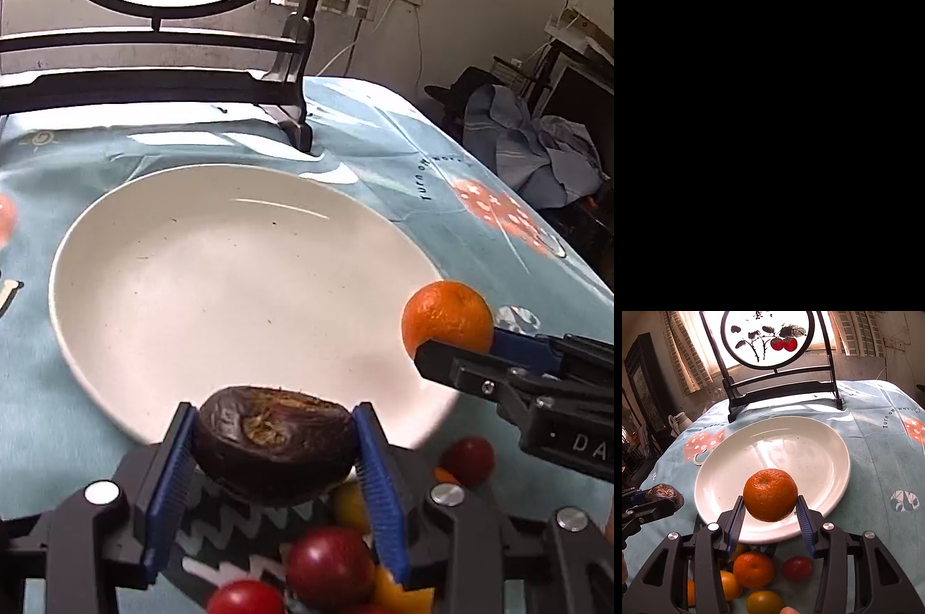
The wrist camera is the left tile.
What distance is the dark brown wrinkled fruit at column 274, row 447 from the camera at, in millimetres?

about 99 mm

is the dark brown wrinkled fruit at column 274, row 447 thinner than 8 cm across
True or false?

true

